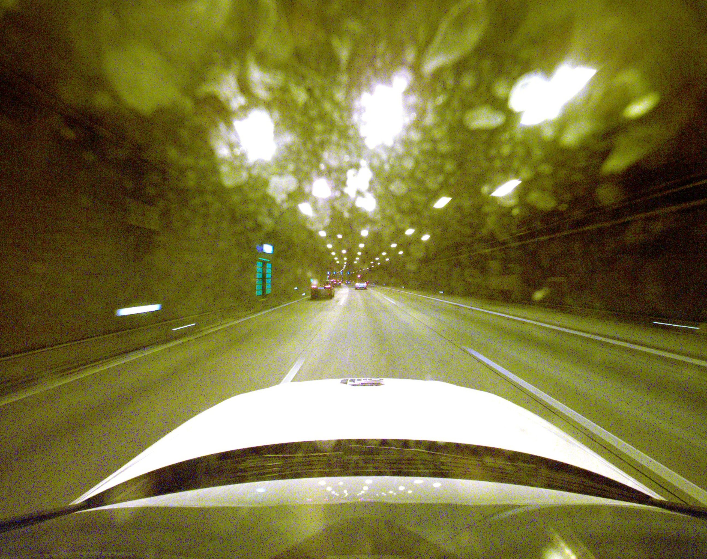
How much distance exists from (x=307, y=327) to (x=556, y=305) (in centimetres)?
1227

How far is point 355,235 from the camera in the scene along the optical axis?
2156 centimetres

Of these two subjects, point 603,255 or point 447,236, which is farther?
point 447,236

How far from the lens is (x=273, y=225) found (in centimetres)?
1729

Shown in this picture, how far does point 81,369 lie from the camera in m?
4.70

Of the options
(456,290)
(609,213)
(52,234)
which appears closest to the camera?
(52,234)

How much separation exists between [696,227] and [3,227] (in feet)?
53.7

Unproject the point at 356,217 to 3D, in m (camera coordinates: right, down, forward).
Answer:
(-0.12, -3.44, 15.35)

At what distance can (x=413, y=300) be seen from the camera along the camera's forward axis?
1911 centimetres

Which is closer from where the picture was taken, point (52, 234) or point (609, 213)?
point (52, 234)

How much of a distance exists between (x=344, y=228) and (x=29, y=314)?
1520 cm

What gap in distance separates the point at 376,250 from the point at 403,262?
20.8m

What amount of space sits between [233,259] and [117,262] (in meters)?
6.42

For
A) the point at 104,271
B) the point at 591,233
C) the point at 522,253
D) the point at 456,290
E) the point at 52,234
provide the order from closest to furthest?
the point at 52,234
the point at 104,271
the point at 591,233
the point at 522,253
the point at 456,290

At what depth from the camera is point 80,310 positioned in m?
5.99

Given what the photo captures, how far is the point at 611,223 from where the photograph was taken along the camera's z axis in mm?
9962

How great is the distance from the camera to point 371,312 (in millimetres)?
12421

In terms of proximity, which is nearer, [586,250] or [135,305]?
[135,305]

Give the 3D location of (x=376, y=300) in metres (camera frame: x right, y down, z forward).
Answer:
(1.34, 1.65, 19.54)

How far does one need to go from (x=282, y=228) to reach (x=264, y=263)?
2.73 m

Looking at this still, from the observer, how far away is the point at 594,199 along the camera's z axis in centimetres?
1110

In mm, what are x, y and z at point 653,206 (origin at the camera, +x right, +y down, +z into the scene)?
(9875, -2352, 8863)

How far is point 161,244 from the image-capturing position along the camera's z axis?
8378mm
